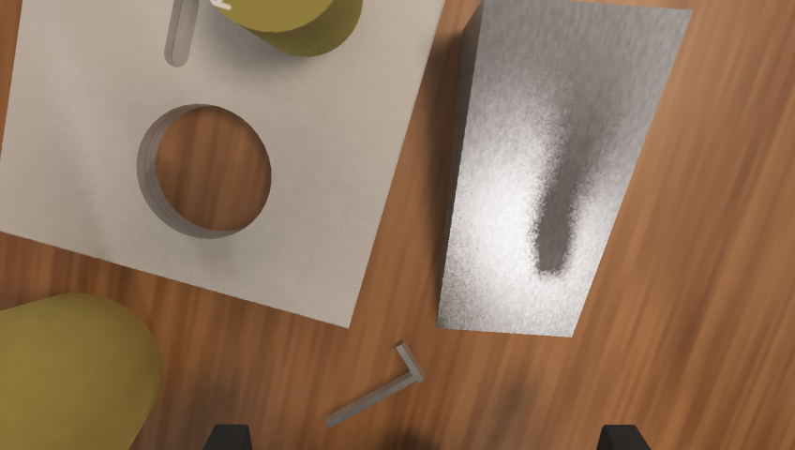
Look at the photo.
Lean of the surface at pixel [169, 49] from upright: 3 deg
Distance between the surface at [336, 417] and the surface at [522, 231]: 9.2 cm
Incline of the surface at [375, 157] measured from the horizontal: 0 deg
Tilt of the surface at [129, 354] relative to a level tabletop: 82 deg
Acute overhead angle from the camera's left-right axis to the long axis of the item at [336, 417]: 31 deg
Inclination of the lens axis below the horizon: 79 deg
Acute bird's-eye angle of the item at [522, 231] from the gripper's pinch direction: 87 deg
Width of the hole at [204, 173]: 4.1 cm
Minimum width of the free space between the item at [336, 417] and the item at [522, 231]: 1.1 cm
